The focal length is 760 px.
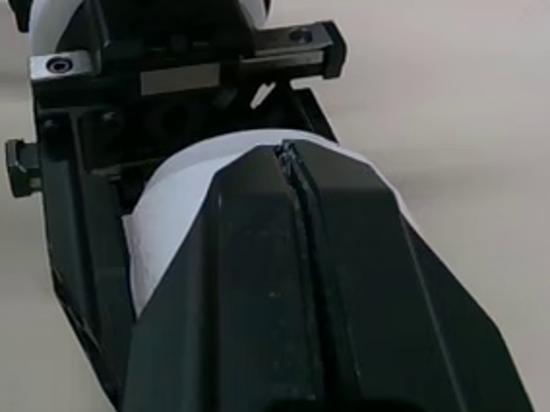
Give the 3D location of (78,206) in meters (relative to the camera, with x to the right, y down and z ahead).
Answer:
(-0.040, 0.000, 0.154)

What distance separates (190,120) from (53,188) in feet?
0.129

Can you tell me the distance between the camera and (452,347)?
0.067 m

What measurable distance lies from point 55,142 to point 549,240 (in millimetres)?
162

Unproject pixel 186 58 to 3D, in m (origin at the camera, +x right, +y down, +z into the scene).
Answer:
(-0.020, -0.033, 0.167)

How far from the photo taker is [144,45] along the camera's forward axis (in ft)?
0.537

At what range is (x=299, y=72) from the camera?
0.185 m

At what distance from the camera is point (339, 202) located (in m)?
0.076

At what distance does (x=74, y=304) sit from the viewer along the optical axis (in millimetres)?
144

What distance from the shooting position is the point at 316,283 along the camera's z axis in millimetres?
69

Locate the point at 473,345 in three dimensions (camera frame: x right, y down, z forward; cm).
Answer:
(1.7, 1.2, 6.8)

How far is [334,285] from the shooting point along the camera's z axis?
6.8cm

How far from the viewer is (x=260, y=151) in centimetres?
9.0

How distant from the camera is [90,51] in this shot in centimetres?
17.1
